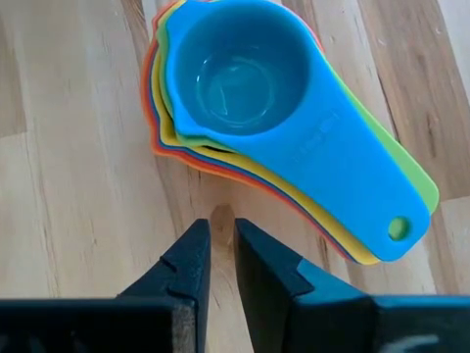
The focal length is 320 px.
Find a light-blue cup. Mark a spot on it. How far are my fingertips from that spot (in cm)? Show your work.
Where the fingertips would meet: pixel (224, 232), depth: about 10.9 cm
Light-blue cup: pixel (260, 101), depth: about 14.3 cm
Forward = object depth - fingertip depth = 14.3 - 10.9 = 3.4 cm
Right of the fingertips: about 2.0 cm
Down from the fingertips: about -5.3 cm
Straight-line distance = sqrt(forward^2 + right^2 + down^2) = sqrt(3.4^2 + 2.0^2 + (-5.3)^2) = 6.6 cm
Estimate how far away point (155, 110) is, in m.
0.142
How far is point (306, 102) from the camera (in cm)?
12.6
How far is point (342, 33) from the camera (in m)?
0.195
